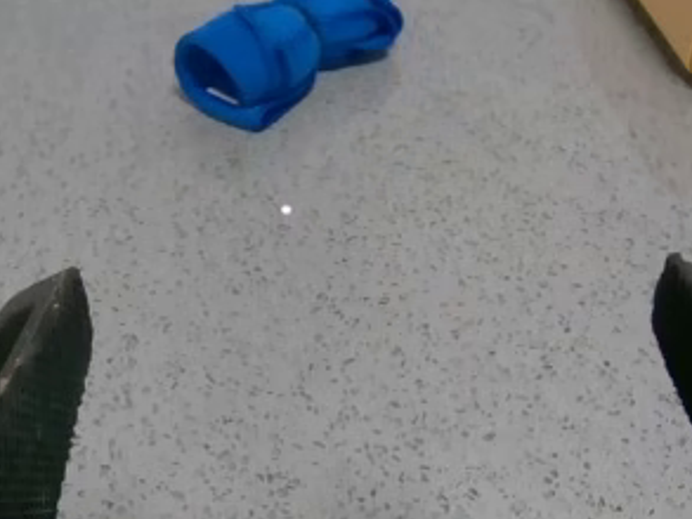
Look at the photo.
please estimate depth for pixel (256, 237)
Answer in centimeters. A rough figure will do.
40 centimeters
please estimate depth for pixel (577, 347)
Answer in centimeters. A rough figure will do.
34 centimeters
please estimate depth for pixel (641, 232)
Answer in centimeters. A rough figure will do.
40 centimeters
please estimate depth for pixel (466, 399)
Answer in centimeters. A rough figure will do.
32 centimeters
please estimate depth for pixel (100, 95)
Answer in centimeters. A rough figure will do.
50 centimeters
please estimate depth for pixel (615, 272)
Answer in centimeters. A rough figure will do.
38 centimeters
